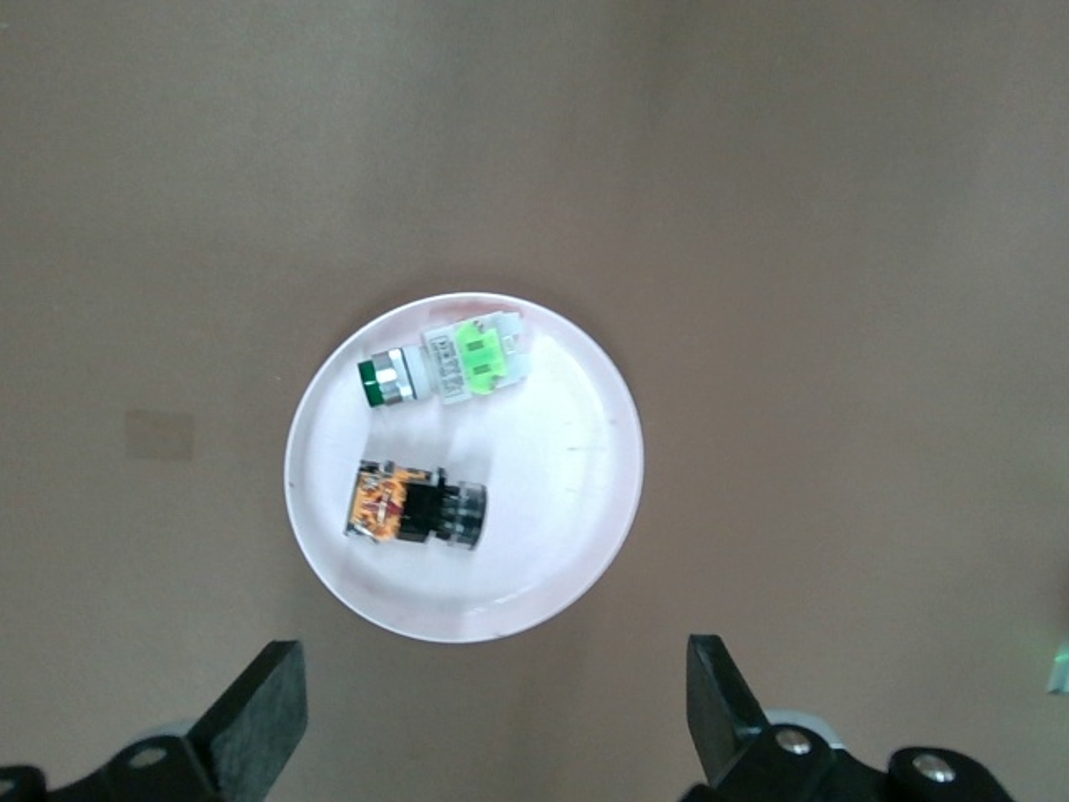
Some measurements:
Prompt: Can the hand, opened 3.4in, get around the plate? Yes or no?
Response: No.

Prompt: In the actual world, the orange switch at (x=420, y=505) is how far from the plate at (x=568, y=451), in inches? Just the number.
Response: 3.5

